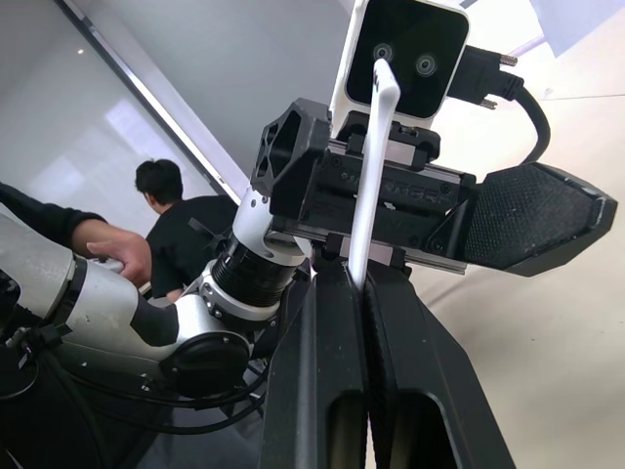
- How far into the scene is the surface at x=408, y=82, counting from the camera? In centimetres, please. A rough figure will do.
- ~14 centimetres
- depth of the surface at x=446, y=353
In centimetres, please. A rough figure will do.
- ~7 centimetres
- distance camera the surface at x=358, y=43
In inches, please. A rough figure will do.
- ~6 inches
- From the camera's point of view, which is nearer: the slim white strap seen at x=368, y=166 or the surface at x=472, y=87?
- the slim white strap seen at x=368, y=166
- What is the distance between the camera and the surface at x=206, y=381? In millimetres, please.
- ~301 millimetres
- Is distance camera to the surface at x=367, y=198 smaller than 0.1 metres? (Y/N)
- Y
